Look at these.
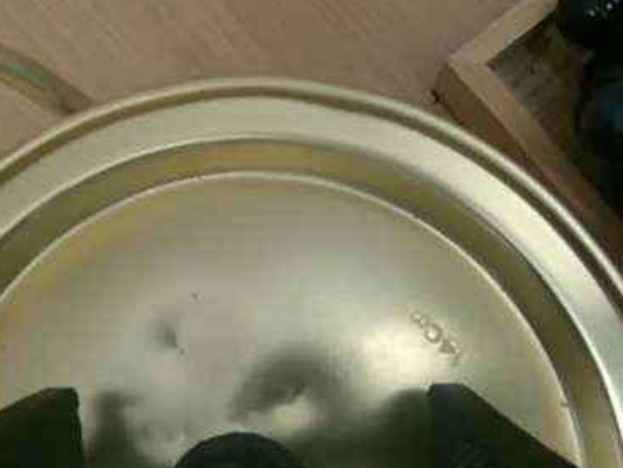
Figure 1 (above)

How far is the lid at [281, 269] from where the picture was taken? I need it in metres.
0.135
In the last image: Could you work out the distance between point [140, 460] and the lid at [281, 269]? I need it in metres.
0.046
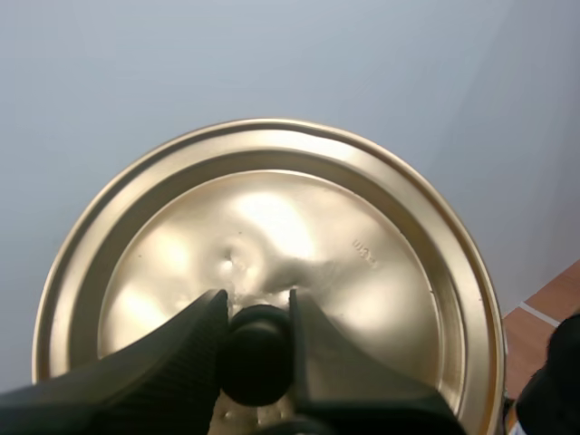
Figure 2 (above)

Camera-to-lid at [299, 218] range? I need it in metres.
0.140
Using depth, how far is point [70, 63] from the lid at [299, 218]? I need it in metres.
0.276
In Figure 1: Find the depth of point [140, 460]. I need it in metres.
0.128
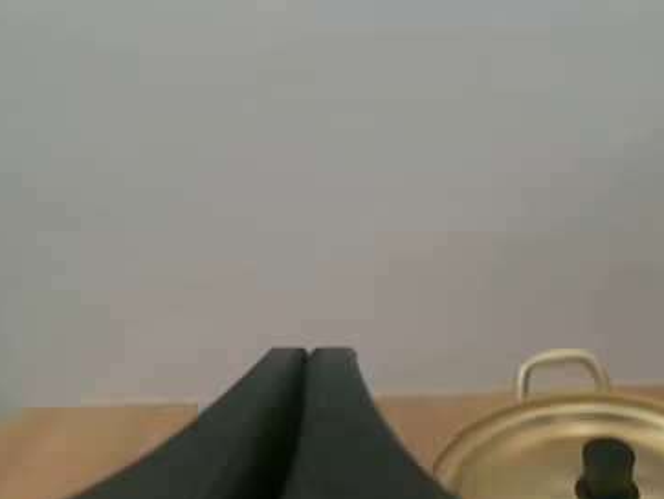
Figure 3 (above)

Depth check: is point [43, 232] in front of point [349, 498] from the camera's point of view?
No
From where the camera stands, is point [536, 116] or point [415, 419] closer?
point [536, 116]
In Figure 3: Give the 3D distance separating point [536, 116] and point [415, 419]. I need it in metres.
0.234
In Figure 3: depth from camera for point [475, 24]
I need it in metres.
0.439
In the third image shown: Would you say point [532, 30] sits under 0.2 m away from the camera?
No
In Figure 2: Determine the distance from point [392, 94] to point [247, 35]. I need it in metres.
0.186
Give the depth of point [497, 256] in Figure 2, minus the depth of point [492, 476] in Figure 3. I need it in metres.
0.228
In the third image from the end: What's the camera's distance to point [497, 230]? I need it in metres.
0.131
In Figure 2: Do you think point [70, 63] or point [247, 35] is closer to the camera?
point [70, 63]
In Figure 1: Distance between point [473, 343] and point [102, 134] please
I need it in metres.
0.086
